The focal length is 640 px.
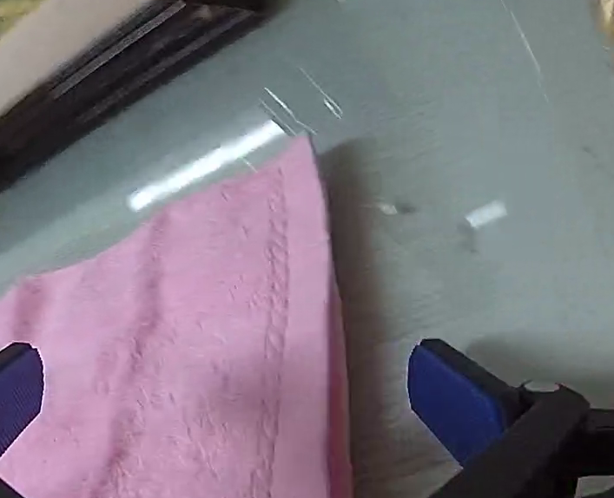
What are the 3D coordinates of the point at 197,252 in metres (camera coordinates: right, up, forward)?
(-0.040, -0.002, 0.235)

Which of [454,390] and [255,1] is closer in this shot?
[454,390]

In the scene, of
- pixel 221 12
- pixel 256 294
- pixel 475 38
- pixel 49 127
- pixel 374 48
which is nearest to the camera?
pixel 256 294

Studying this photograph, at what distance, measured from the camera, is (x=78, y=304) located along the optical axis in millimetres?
262

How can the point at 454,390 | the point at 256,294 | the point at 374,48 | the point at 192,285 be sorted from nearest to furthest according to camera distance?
the point at 454,390, the point at 256,294, the point at 192,285, the point at 374,48

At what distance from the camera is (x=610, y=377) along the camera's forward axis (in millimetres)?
137

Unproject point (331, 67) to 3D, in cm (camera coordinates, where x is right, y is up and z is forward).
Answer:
(1.2, 8.6, 29.9)

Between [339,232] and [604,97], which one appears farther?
[339,232]

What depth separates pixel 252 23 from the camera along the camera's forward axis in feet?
1.233

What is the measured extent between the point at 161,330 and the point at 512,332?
0.118 meters

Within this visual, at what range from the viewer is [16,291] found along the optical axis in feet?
0.946

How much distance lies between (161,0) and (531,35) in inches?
9.25

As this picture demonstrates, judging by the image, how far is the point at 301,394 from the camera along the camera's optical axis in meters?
0.170

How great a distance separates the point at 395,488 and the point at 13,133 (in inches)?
15.64

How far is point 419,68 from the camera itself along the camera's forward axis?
255 millimetres

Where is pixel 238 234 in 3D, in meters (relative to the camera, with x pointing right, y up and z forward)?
(-0.024, 0.005, 0.228)

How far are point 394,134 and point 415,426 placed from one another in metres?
0.119

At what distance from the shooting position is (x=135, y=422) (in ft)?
0.646

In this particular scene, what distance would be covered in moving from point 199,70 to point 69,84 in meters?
0.094

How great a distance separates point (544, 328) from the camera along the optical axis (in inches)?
6.15

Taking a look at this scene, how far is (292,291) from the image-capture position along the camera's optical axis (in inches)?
7.71

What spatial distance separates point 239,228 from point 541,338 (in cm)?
11.6
